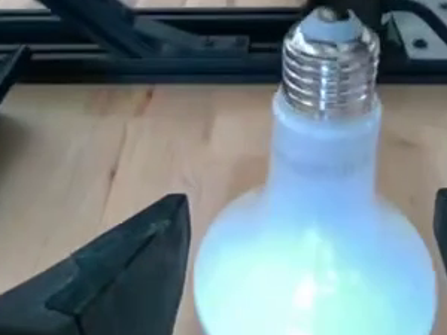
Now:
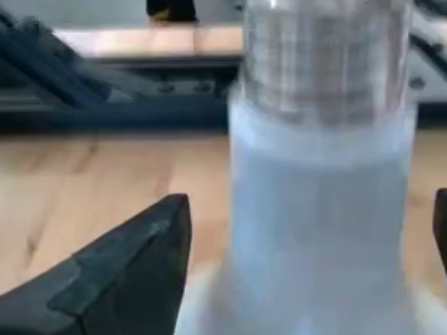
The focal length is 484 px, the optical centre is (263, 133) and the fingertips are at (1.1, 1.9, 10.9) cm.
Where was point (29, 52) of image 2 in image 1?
[96, 13]
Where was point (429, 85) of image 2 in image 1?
[431, 45]
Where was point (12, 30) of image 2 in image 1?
out of view
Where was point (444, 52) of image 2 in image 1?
out of view
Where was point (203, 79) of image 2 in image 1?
[239, 35]
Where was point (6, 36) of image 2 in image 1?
[78, 0]
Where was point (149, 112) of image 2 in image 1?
[195, 64]
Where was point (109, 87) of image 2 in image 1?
[161, 41]
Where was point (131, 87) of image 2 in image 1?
[179, 41]
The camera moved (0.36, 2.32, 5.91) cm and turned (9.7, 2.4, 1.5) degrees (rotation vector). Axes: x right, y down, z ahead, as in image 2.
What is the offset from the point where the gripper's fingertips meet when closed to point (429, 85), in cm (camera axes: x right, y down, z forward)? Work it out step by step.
Same point in image 1: (431, 45)
Lens distortion: small
Without the rotation = (431, 45) rotated by (-9.7, -2.4, -1.5) degrees = (405, 125)
Parallax in y = 125 - 85 = 40 px
Pixels from centre = 125 - 133 = -8 px
Depth = (focal length * move down - pixels from centre * move ahead) / parallax = (484 * 2.32 - (-8) * 5.91) / 40 = (1122.88 - (-47.28)) / 40 = 1170.16 / 40 = 29.3 cm
Right of the camera = (x - centre x) * depth / focal length = (429 - 263) * 29.3 / 484 = 10.0 cm
Down from the camera = (y - centre y) * depth / focal length = (85 - 133) * 29.3 / 484 = -2.9 cm
From the fingertips = (right, down, depth) - fingertips = (10.0, -2.9, 29.3) - (1.1, 1.9, 10.9) = (8.9, -4.8, 18.4) cm
If I closed now, would that point be between the fingertips? no
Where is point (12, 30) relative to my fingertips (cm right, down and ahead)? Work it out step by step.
Same point in image 1: out of view, so can't triangulate
Depth ≈ 27.6 cm
Right of the camera = (x - centre x) * depth / focal length = (12 - 263) * 27.6 / 484 = -14.3 cm
Down from the camera = (y - centre y) * depth / focal length = (30 - 133) * 27.6 / 484 = -5.9 cm
From the fingertips = (right, down, depth) - fingertips = (-14.3, -5.9, 27.6) - (1.1, 1.9, 10.9) = (-15.4, -7.8, 16.7) cm
If I closed now, would that point be between the fingertips? no
